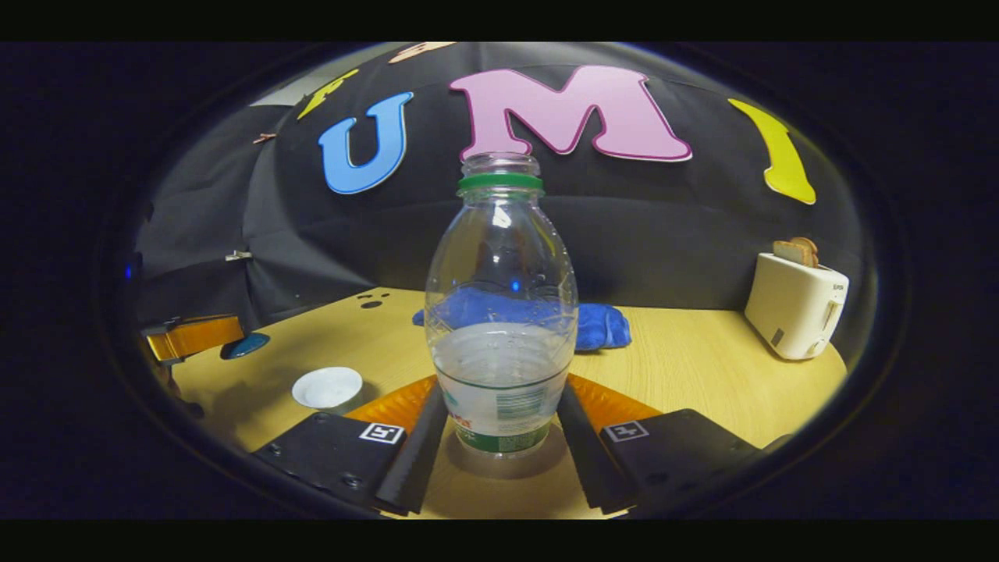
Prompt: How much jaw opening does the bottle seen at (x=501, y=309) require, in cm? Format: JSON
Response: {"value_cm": 6.0}

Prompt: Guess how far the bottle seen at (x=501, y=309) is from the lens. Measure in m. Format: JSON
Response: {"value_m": 0.085}

